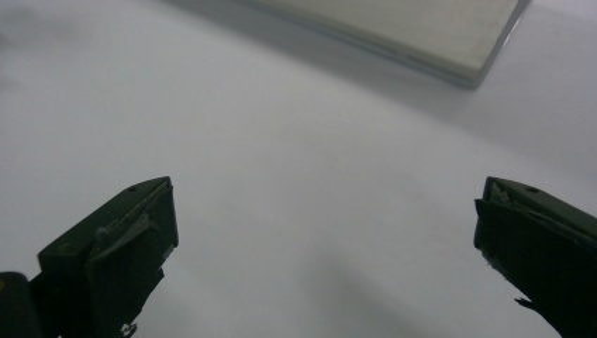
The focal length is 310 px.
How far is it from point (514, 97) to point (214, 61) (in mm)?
229

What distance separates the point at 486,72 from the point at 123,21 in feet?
1.06

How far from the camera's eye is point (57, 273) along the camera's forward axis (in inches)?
2.17

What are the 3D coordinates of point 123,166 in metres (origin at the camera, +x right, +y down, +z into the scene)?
(-0.110, -0.001, 0.192)

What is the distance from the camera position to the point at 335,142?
0.649 ft

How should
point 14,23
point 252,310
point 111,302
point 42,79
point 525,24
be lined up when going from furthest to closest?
point 14,23 > point 525,24 > point 42,79 > point 252,310 > point 111,302

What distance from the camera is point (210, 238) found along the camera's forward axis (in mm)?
163

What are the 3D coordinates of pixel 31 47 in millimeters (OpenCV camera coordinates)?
(-238, -108, 272)

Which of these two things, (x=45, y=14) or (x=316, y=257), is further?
(x=45, y=14)

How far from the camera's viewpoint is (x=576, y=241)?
6.1 cm

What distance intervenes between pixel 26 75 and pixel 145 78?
10.1 cm

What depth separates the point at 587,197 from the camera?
169 mm

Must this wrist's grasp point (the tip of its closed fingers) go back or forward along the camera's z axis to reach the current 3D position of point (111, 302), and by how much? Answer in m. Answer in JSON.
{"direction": "back", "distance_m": 0.052}

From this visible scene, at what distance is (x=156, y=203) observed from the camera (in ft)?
0.25

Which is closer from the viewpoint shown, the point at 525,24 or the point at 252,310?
the point at 252,310

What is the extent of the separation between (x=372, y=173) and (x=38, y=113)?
24.1 centimetres

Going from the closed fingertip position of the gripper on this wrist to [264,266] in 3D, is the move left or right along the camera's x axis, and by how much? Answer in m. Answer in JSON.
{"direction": "left", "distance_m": 0.026}

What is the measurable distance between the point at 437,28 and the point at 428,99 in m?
0.07

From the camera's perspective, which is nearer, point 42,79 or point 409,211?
point 409,211

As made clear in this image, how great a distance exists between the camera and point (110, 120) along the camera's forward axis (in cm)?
21.6

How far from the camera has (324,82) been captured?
0.23 m

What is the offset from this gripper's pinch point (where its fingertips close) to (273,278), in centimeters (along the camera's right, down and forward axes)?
(-2.1, 4.7, 3.7)

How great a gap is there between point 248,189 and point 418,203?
97mm

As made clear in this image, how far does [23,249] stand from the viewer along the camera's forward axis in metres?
0.16

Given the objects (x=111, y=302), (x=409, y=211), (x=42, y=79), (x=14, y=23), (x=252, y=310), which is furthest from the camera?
(x=14, y=23)

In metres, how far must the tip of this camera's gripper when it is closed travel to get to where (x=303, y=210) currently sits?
0.06

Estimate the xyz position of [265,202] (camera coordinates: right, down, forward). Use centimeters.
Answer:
(-1.8, 1.9, 17.4)
